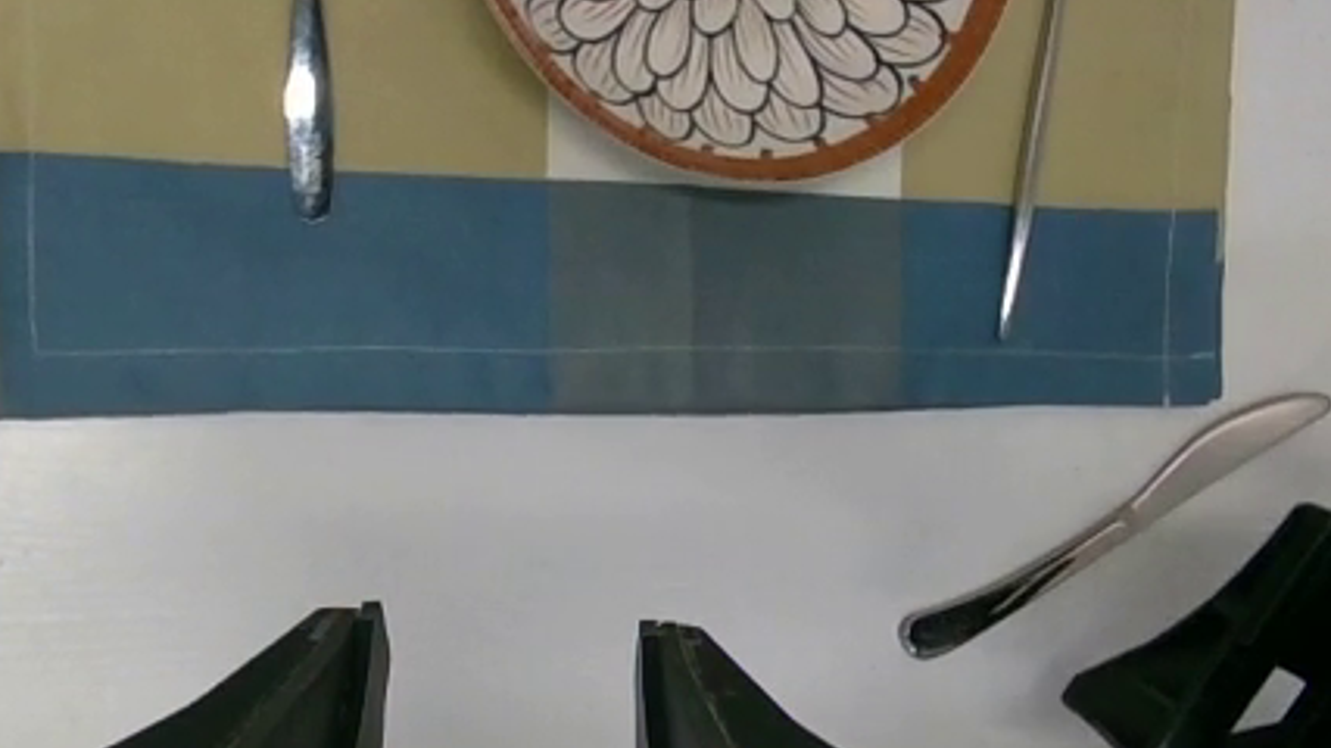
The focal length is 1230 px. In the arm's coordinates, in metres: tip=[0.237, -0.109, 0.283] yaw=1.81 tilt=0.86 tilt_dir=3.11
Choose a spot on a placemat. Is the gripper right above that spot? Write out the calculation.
Placemat: pixel (506, 263)
Going straight down, the gripper lands at: (298, 506)
Error right in the image ≈ 0.071 m
Error up in the image ≈ 0.083 m
Image right, in the arm's axes = (cos(yaw), sin(yaw)) = (cos(1.81), sin(1.81)) = (-0.237, 0.972)
Image up, in the arm's axes = (-sin(yaw), cos(yaw)) = (-0.972, -0.237)
Move = error right * image right + error up * image up = 0.071 * (-0.237, 0.972) + 0.083 * (-0.972, -0.237) = (-0.098, 0.049) m
Goal = tip + move = (0.237, -0.109) + (-0.098, 0.049) = (0.139, -0.060) m
Distance to move = sqrt((-0.098)^2 + 0.049^2) = 0.110 m
Lined up (within 0.02 m)? 0.110 >= 0.02, so no
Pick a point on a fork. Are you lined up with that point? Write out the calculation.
Fork: pixel (307, 82)
Going straight down, the gripper lands at: (298, 506)
Error right in the image ≈ 0.004 m
Error up in the image ≈ 0.137 m
Image right, in the arm's axes = (cos(yaw), sin(yaw)) = (cos(1.81), sin(1.81)) = (-0.237, 0.972)
Image up, in the arm's axes = (-sin(yaw), cos(yaw)) = (-0.972, -0.237)
Move = error right * image right + error up * image up = 0.004 * (-0.237, 0.972) + 0.137 * (-0.972, -0.237) = (-0.134, -0.029) m
Goal = tip + move = (0.237, -0.109) + (-0.134, -0.029) = (0.103, -0.138) m
Distance to move = sqrt((-0.134)^2 + (-0.029)^2) = 0.137 m
Lined up (within 0.02 m)? 0.137 >= 0.02, so no
